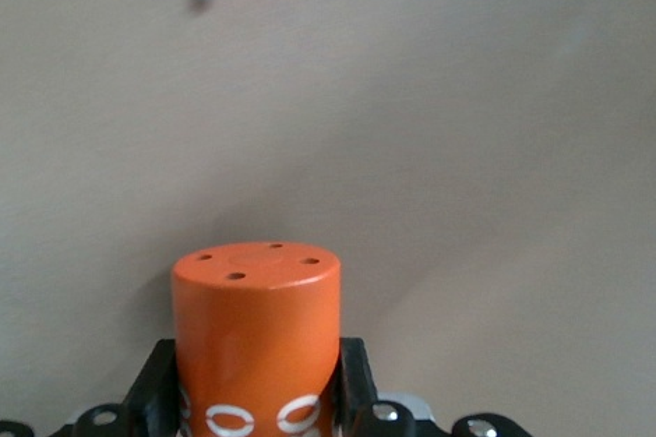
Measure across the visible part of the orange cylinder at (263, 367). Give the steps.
Real span ~ 3.8 cm
Edge pixels: (179, 367), (334, 367)
Apparent span = 334 - 179 = 155 px
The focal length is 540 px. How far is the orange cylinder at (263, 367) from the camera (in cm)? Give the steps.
Distance from the camera = focal length * real span / apparent span = 540 * 3.8 / 155 = 13.2 cm
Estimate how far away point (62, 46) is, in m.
0.161
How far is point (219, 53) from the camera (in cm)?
17.1
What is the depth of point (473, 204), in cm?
19.5
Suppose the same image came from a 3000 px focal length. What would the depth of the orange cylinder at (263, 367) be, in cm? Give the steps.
Distance from the camera = focal length * real span / apparent span = 3000 * 3.8 / 155 = 73.5 cm
